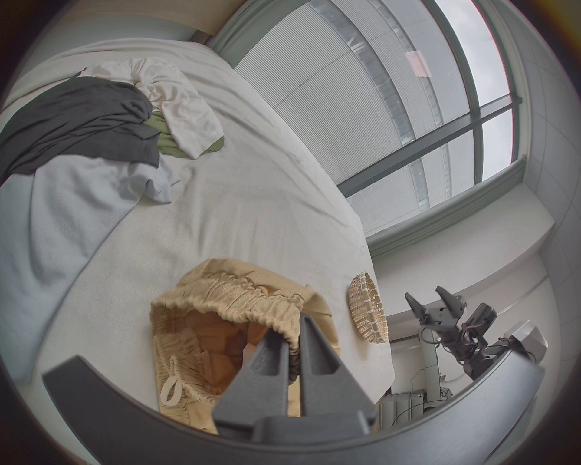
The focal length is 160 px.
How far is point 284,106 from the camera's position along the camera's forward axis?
3.089 feet

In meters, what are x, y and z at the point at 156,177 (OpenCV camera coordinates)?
(-0.180, -0.074, 0.164)

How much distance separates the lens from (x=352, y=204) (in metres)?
1.485

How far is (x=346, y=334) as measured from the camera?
0.403 meters

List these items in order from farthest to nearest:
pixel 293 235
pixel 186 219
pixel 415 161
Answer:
pixel 415 161 > pixel 293 235 > pixel 186 219

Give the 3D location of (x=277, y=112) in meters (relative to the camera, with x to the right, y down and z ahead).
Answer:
(-0.088, -0.882, 0.979)

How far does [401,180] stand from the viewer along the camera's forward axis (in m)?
1.229

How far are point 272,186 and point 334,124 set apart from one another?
1.005m

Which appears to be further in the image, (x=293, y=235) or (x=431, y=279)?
(x=431, y=279)

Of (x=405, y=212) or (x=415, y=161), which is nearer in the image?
(x=415, y=161)

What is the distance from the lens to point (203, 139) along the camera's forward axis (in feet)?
0.884

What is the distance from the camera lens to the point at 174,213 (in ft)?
0.646

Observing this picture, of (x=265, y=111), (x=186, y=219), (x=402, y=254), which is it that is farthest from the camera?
(x=402, y=254)

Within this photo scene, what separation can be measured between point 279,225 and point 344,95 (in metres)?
1.154

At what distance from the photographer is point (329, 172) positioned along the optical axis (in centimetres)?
135.4

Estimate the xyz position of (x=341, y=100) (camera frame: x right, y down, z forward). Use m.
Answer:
(0.374, -0.954, 0.895)

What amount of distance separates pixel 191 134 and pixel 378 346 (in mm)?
1016

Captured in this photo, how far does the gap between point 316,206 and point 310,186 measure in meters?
0.108

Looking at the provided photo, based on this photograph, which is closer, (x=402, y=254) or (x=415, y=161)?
(x=415, y=161)

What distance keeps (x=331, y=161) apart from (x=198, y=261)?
134.7 centimetres

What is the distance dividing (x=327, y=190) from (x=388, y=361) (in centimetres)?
109.9

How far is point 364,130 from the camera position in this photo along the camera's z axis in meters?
1.043

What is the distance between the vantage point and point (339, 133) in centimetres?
108.3
